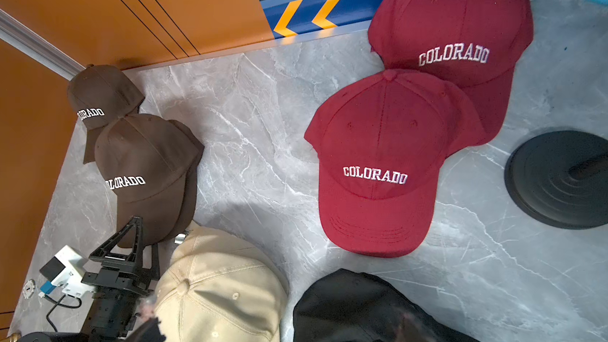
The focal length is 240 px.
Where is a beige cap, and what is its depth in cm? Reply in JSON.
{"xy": [221, 291], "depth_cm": 30.3}
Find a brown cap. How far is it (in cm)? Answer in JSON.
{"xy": [148, 150], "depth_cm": 43.2}
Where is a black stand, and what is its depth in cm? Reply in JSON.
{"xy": [569, 173], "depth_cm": 28.6}
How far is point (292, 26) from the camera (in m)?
0.510
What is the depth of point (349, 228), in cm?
35.3
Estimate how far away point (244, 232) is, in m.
0.433
